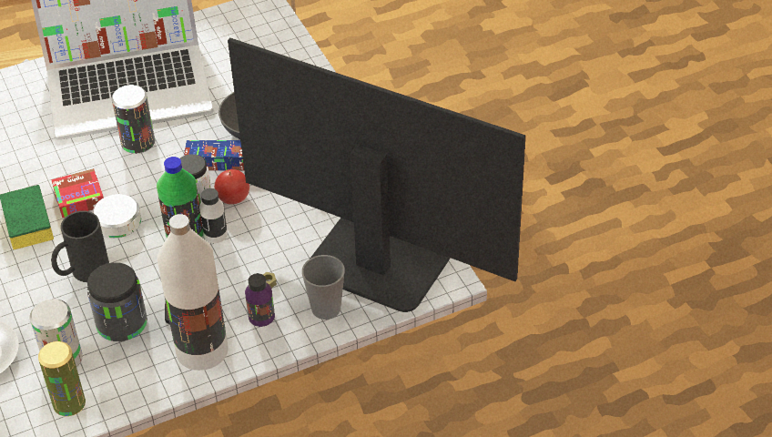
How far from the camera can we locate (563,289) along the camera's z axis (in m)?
3.570

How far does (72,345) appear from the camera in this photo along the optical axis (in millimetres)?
2431

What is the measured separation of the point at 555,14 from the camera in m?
4.310

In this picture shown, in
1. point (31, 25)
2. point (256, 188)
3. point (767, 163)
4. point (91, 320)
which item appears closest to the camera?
point (91, 320)

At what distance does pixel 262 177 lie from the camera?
2.615 metres

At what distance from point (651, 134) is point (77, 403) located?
2.033 m

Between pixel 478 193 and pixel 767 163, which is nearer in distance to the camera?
pixel 478 193

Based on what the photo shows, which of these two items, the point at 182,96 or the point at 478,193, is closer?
the point at 478,193

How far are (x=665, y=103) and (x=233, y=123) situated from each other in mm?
1569

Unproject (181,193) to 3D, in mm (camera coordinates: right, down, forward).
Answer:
(-355, -43, 2574)

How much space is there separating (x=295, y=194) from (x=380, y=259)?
0.193 metres

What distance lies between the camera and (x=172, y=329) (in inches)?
95.15

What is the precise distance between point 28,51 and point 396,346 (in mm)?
1223

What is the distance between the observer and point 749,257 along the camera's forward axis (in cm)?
362.7

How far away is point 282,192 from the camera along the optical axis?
2.614m

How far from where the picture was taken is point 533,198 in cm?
378.8

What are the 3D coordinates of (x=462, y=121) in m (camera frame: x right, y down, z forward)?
(0.118, -0.149, 2.274)
